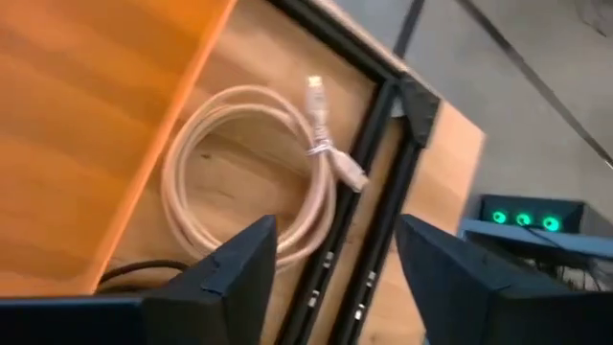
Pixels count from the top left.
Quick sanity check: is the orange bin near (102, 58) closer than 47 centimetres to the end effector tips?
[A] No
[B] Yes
[B] Yes
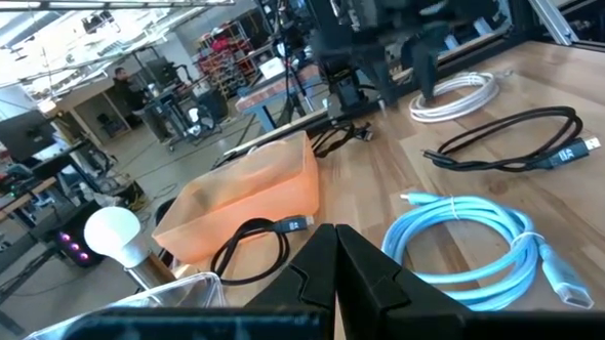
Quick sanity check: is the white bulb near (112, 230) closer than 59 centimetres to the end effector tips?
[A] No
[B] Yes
[B] Yes
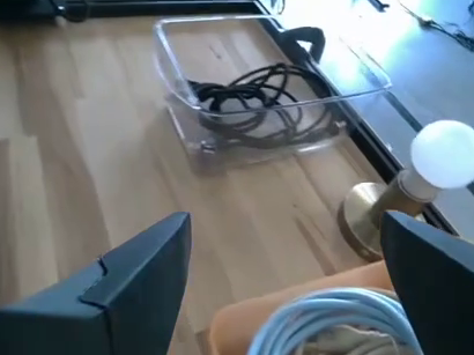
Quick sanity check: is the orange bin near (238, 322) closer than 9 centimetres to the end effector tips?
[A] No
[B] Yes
[A] No
